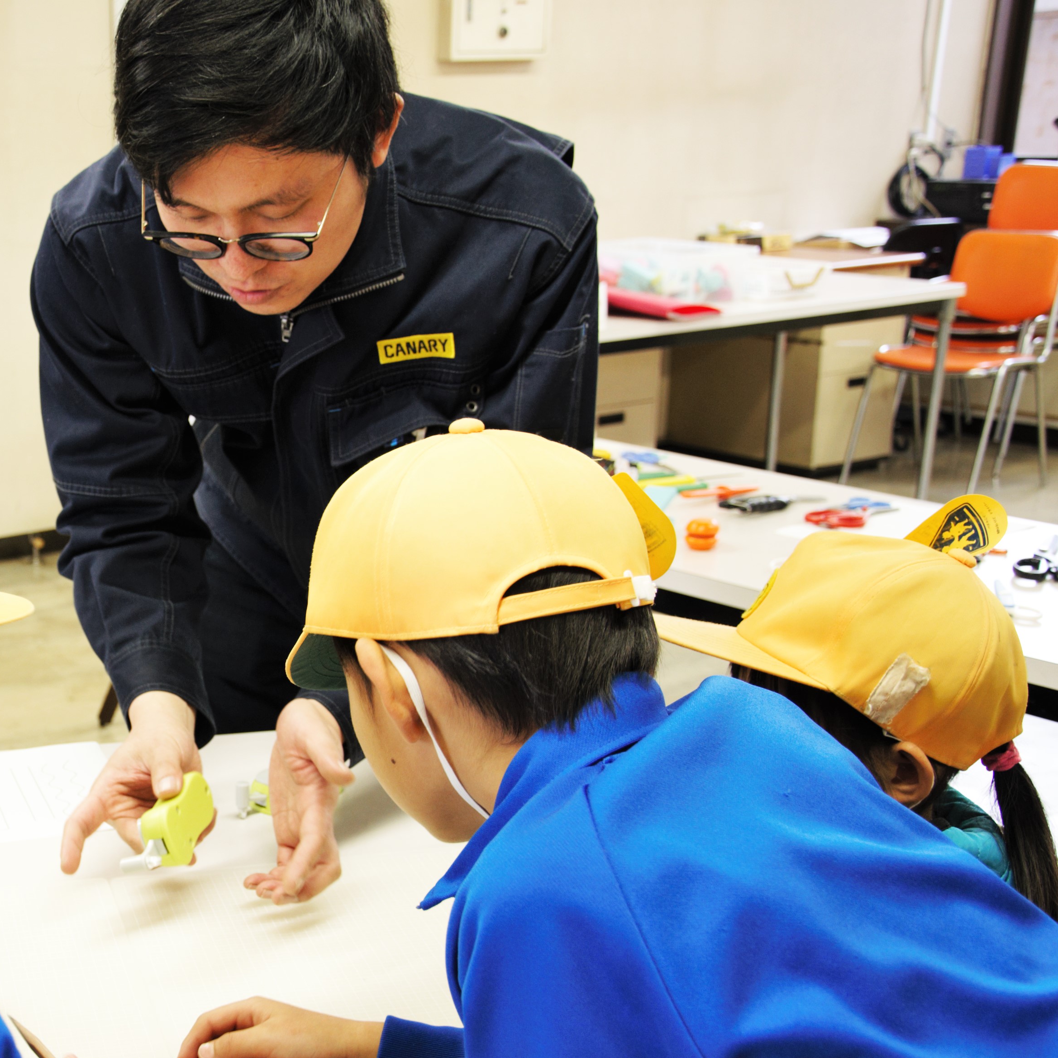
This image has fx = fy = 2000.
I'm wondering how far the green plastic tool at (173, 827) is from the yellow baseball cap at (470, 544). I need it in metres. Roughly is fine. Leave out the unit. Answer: 0.4
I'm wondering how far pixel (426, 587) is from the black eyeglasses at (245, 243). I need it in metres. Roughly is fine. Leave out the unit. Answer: 0.4
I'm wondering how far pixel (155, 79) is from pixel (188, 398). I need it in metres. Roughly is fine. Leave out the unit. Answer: 0.3
